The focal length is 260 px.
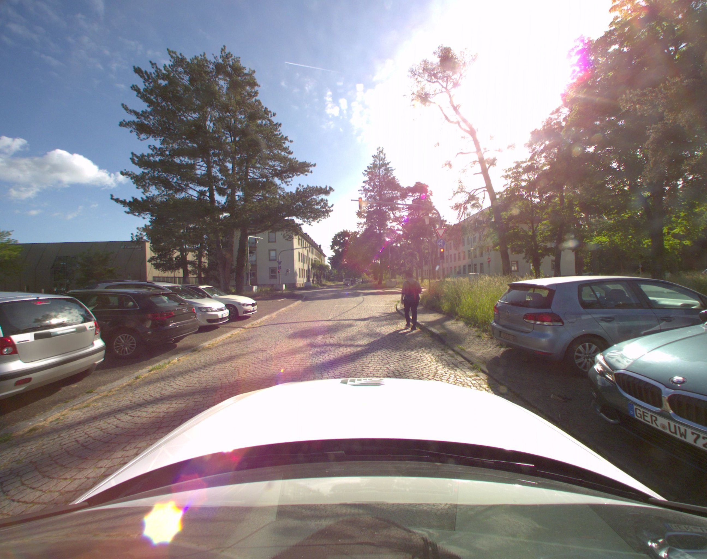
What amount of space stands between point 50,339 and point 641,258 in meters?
28.4

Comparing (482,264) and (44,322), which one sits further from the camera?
(482,264)

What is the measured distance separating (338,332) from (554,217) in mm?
21196

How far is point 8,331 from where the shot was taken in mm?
3182

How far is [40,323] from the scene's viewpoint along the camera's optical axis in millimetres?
3922

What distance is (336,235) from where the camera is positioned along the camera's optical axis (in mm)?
61317

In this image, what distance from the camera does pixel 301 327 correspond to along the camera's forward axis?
28.5ft

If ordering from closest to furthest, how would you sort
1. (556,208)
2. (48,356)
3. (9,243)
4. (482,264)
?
(48,356), (556,208), (9,243), (482,264)

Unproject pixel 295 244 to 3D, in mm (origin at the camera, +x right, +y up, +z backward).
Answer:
(-12688, 6539, -53246)

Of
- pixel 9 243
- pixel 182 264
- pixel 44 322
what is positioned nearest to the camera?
pixel 44 322

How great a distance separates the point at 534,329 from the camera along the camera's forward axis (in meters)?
4.17

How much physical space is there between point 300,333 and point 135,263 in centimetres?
6031

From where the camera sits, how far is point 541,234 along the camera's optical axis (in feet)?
94.5

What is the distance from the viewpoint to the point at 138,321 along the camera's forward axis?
18.3ft

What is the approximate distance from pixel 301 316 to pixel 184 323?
550 centimetres

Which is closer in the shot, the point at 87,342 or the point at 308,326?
the point at 87,342

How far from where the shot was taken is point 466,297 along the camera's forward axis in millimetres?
9517

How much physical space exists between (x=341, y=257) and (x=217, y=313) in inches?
1955

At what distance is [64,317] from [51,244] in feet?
233

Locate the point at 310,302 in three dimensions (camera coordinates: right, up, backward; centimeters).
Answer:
(-341, -173, -1886)

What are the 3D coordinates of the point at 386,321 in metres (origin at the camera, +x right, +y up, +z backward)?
(1.00, -1.54, -9.49)

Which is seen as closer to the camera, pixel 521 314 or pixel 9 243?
pixel 521 314

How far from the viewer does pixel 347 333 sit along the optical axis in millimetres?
7545
